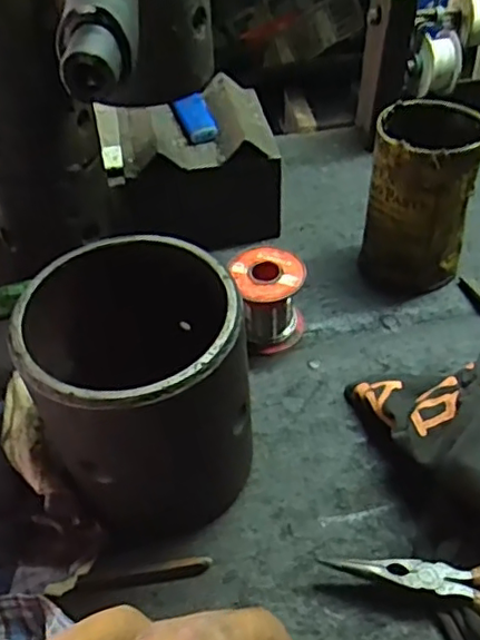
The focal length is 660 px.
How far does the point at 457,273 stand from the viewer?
0.523 m

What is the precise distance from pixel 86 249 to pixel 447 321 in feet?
0.910

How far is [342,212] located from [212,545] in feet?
1.118

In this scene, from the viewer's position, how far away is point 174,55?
0.402 metres

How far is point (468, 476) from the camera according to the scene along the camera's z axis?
32.8 centimetres

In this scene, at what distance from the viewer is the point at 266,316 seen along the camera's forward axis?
477mm

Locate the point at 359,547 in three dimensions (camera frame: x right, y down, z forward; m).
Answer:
(0.067, 0.128, 0.358)

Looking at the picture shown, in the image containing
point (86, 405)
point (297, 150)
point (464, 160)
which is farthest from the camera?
point (297, 150)

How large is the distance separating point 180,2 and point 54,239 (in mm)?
184

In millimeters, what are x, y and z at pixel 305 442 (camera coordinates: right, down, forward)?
(42, 79, 416)

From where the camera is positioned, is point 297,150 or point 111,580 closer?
point 111,580

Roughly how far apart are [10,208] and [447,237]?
12.31 inches

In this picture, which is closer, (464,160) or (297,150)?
(464,160)

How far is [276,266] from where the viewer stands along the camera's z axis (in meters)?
0.455

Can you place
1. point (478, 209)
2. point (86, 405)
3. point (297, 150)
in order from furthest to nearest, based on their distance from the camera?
point (297, 150)
point (478, 209)
point (86, 405)

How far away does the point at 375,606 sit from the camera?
0.334 meters

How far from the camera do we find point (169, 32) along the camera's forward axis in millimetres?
393

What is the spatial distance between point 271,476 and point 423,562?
10.6 cm

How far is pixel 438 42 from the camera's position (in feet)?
2.067

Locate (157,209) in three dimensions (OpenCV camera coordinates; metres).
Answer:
(-0.107, -0.140, 0.879)

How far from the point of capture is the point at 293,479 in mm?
396

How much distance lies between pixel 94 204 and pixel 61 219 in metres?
0.033
